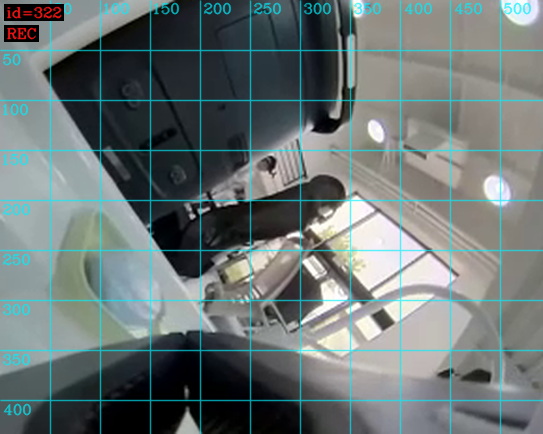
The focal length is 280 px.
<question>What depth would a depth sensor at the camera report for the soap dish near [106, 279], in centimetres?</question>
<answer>15.5 cm</answer>
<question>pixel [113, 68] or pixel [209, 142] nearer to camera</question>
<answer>pixel [113, 68]</answer>
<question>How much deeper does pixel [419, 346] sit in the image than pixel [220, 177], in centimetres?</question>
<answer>378.0 cm</answer>
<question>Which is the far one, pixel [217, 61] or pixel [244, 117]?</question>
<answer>pixel [244, 117]</answer>
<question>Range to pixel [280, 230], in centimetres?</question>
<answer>128.2 cm</answer>
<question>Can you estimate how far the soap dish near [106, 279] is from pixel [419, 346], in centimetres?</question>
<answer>544.7 cm</answer>
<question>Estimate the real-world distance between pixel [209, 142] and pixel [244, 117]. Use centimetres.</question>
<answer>9.9 cm</answer>
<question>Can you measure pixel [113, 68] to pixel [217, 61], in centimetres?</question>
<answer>19.8 cm</answer>
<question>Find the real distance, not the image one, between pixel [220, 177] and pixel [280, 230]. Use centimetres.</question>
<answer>60.9 cm</answer>
